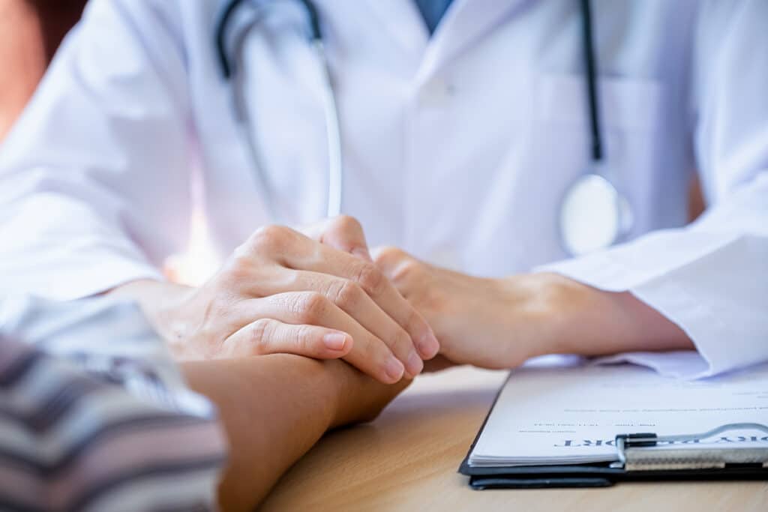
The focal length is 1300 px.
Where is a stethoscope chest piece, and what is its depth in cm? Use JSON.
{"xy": [593, 216], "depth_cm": 72.1}
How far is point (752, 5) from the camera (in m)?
0.696
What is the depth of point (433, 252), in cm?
74.5
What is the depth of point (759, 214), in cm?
62.5
